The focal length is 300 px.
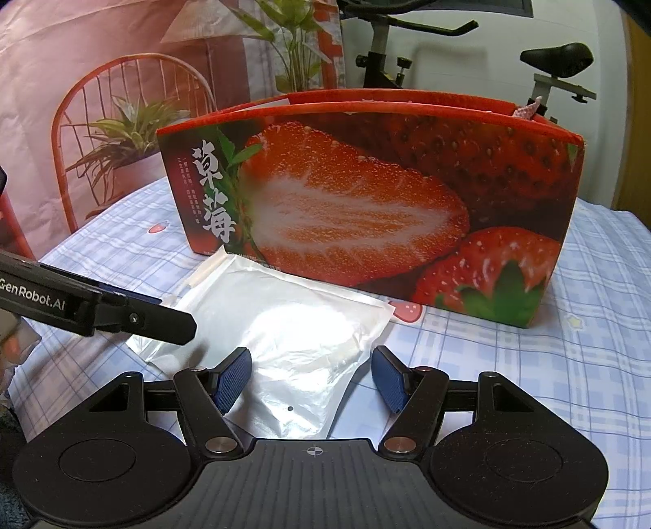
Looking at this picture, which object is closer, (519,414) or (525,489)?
(525,489)

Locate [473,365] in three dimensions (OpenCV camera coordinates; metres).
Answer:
(0.092, 0.046, 0.152)

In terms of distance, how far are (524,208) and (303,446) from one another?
0.150 metres

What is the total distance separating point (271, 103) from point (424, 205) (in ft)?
0.936

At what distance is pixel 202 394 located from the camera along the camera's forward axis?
78 mm

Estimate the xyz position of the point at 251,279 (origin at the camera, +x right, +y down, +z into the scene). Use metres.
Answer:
(-0.044, -0.004, 0.222)

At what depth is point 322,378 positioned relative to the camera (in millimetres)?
148

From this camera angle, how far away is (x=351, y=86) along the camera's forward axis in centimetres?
99.9

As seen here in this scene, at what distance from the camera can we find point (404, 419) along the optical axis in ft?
0.218

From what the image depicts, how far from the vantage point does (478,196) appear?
0.136m

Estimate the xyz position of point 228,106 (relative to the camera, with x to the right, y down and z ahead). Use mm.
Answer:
(-211, -456, 659)

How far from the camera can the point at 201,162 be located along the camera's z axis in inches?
8.33

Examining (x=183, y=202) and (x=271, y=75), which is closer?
(x=183, y=202)

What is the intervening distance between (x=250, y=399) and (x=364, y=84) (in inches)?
45.41

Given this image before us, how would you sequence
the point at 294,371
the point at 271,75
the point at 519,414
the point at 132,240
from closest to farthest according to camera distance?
the point at 519,414
the point at 294,371
the point at 132,240
the point at 271,75

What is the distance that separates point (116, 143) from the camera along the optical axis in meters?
0.501

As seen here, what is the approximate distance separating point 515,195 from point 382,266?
3.78 inches

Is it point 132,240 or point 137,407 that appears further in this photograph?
point 132,240

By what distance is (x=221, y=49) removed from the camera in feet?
1.838

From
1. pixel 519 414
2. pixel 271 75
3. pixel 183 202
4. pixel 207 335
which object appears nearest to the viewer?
pixel 519 414

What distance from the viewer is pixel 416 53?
949 millimetres

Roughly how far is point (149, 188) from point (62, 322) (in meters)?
0.517

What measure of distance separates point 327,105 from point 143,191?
0.504m
